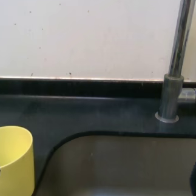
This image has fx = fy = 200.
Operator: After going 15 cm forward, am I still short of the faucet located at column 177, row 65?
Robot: Yes.
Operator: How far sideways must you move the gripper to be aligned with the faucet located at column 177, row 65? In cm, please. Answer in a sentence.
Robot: Laterally, the faucet located at column 177, row 65 lies away from the gripper tips by 16.4 cm to the right.
